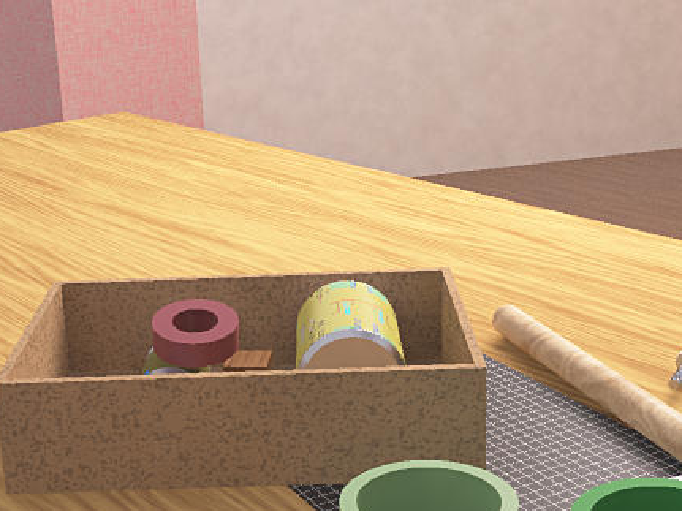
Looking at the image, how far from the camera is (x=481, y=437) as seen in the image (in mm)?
769

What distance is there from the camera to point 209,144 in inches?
69.74

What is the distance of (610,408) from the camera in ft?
2.80

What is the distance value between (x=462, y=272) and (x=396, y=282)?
9.71 inches

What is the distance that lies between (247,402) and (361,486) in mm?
117

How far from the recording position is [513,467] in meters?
0.79

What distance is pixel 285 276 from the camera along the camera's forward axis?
938 millimetres

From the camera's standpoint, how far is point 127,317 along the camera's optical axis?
3.098ft

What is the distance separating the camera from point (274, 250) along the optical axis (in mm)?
1265

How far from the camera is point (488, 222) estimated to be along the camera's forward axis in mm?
1342

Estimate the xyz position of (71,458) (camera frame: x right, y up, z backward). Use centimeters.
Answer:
(-16.7, -12.6, -76.6)

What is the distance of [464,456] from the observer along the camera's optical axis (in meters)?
0.77

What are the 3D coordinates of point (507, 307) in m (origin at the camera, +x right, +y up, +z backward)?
(0.132, -0.042, -1.004)

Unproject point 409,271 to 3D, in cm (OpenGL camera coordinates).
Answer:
(5.1, -1.2, -94.0)
